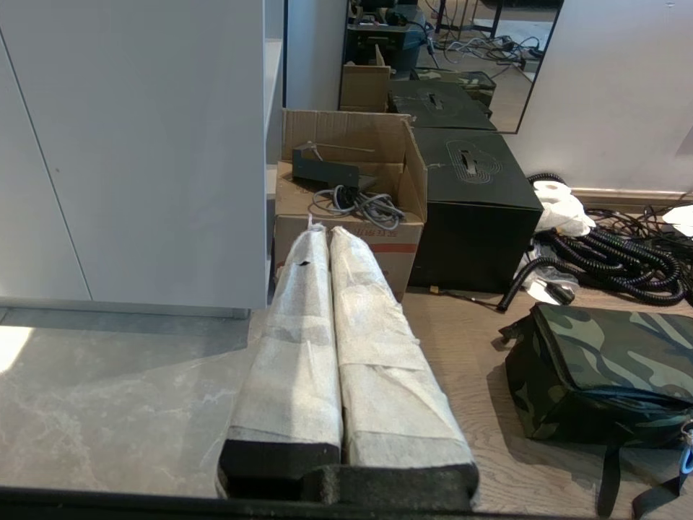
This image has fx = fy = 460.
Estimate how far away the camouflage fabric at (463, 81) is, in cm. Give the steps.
Physical span ~ 19.4 cm
Opposite edges: (428, 68), (493, 92)
Span in the image = sqrt((493 - 428)**2 + (92 - 68)**2) = 69 px
Depth = focal length * physical span / span in the image = 460 * 19.4 / 69 = 129.3 cm
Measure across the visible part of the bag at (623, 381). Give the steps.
Physical span ~ 33.0 cm
Opposite edges: (559, 441), (691, 318)
Span in the image = sqrt((691 - 559)**2 + (441 - 318)**2) = 180 px
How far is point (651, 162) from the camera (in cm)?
132.7
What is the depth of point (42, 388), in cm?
89.8
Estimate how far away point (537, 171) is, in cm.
135.2
